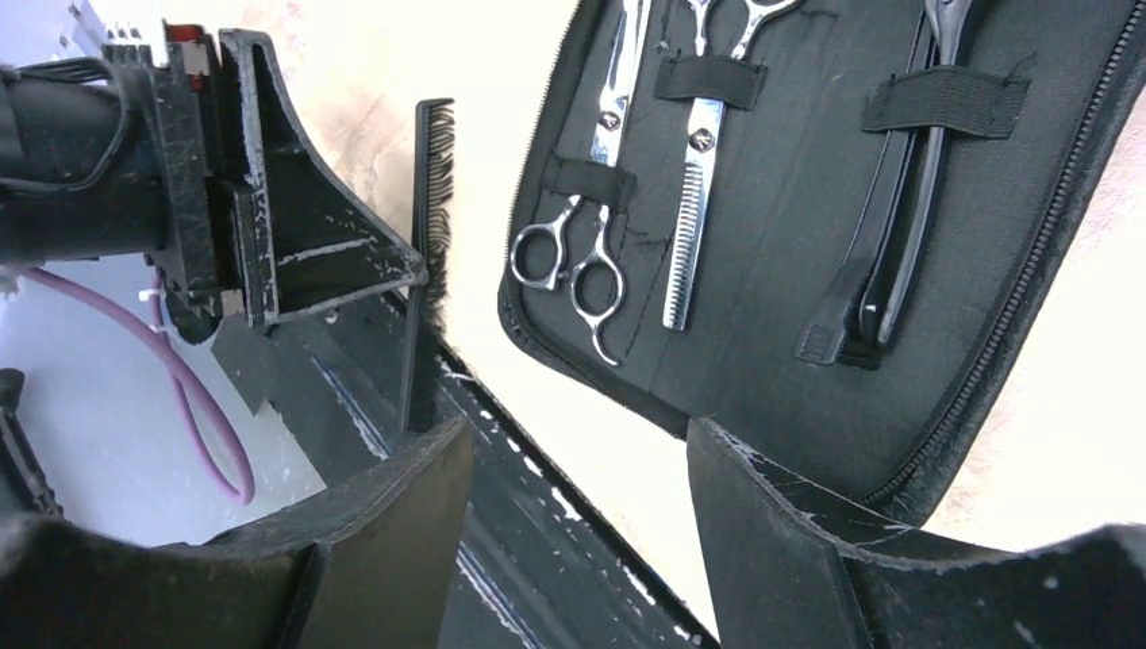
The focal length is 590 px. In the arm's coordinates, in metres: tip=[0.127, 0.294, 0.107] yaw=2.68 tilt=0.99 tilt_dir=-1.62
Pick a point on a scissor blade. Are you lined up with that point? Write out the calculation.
Scissor blade: pixel (618, 87)
Spot straight below the gripper: (703, 412)
Gap right in the image ≈ -0.029 m
Gap up in the image ≈ 0.131 m
Image right, in the arm's axes = (cos(yaw), sin(yaw)) = (cos(2.68), sin(2.68)) = (-0.895, 0.445)
Image up, in the arm's axes = (-sin(yaw), cos(yaw)) = (-0.445, -0.895)
Move = gap right · image right + gap up · image up = -0.029 · (-0.895, 0.445) + 0.131 · (-0.445, -0.895) = (-0.032, -0.130) m
Target = tip + move = (0.127, 0.294) + (-0.032, -0.130) = (0.095, 0.164) m
Length of the move = √((-0.032)² + (-0.130)²) = 0.134 m
Lined up (within 0.02 m)? 0.134 ≥ 0.02, so no
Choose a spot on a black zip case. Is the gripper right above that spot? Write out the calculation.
Black zip case: pixel (865, 419)
Spot straight below the gripper: (703, 412)
Gap right in the image ≈ 0.060 m
Gap up in the image ≈ 0.002 m
Image right, in the arm's axes = (cos(yaw), sin(yaw)) = (cos(2.68), sin(2.68)) = (-0.895, 0.445)
Image up, in the arm's axes = (-sin(yaw), cos(yaw)) = (-0.445, -0.895)
Move = gap right · image right + gap up · image up = 0.060 · (-0.895, 0.445) + 0.002 · (-0.445, -0.895) = (-0.055, 0.025) m
Target = tip + move = (0.127, 0.294) + (-0.055, 0.025) = (0.072, 0.319) m
Length of the move = √((-0.055)² + 0.025²) = 0.060 m
Lined up (within 0.02 m)? 0.060 ≥ 0.02, so no
